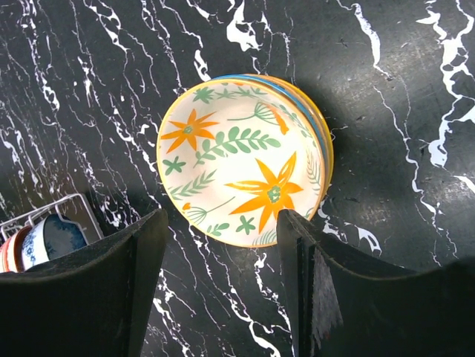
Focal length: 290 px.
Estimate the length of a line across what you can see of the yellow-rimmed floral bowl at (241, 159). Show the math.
Physical size ~ 12.6 cm
Edges: (156, 161), (333, 161)
Size in the image = 333 - 156 = 177 px
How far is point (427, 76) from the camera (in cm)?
20.9
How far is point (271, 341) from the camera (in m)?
0.336
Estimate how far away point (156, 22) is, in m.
0.307
